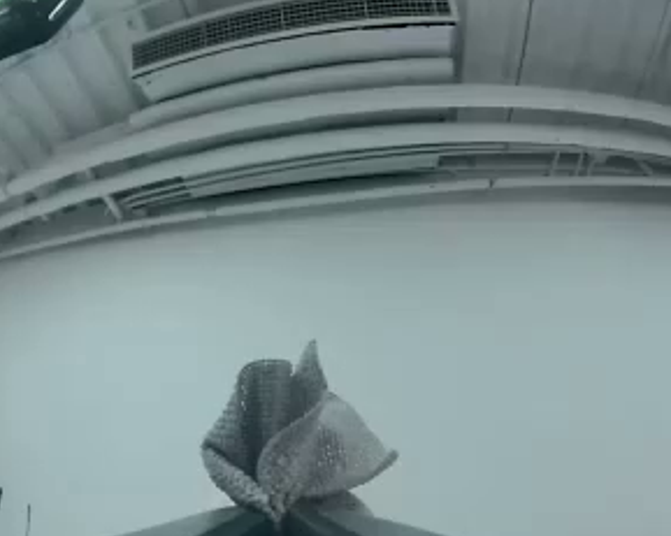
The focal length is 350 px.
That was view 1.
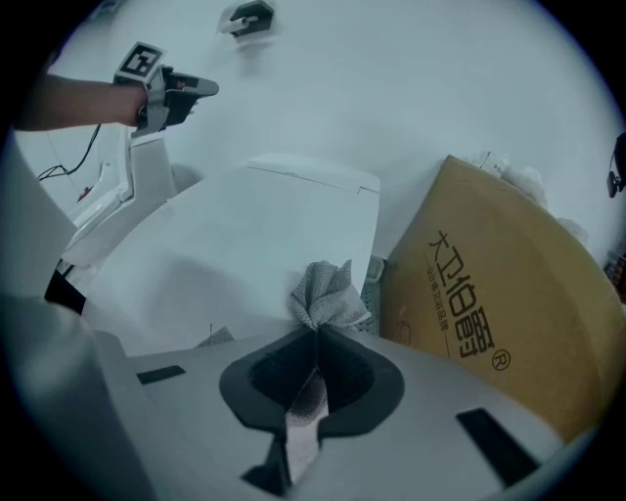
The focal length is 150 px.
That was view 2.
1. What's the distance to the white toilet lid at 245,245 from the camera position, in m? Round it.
0.2
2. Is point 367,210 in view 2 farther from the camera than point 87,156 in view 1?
no
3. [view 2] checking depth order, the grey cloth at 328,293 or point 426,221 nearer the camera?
grey cloth at 328,293
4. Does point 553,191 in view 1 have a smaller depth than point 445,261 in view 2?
no
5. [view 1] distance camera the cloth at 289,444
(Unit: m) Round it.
0.1
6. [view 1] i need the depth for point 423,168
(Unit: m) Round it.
1.9
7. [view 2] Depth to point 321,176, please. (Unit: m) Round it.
0.4
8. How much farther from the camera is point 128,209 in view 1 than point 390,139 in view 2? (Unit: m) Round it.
1.5
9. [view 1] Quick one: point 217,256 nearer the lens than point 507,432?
no
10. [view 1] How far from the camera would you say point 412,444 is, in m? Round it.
1.1
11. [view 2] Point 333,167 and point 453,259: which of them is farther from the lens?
point 333,167
